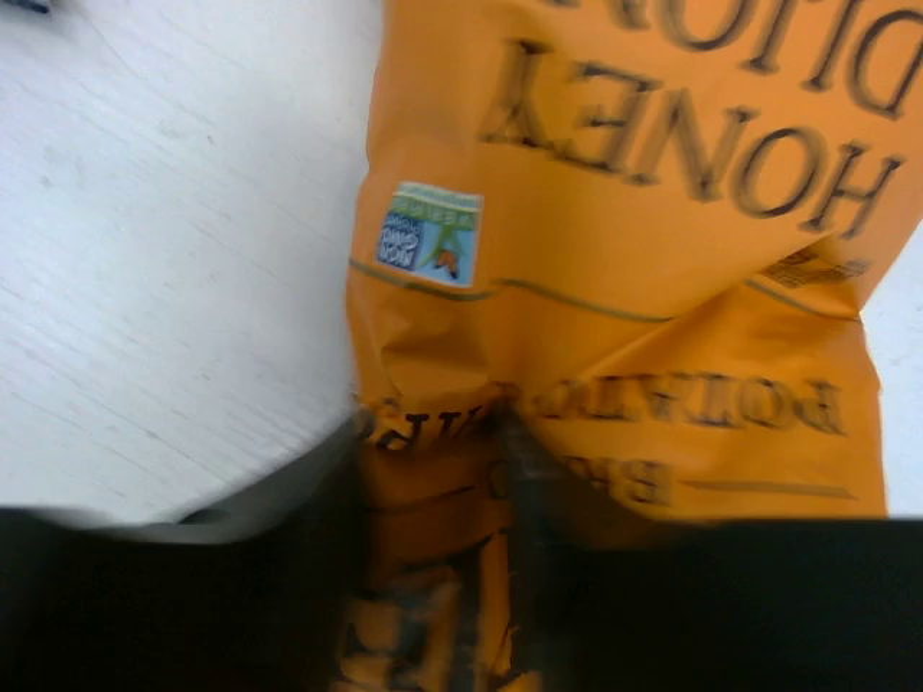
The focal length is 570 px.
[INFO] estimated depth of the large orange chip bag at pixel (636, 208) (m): 0.127
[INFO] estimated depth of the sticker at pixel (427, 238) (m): 0.126
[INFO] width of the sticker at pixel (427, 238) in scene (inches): 0.8
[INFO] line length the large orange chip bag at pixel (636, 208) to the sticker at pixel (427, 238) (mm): 48
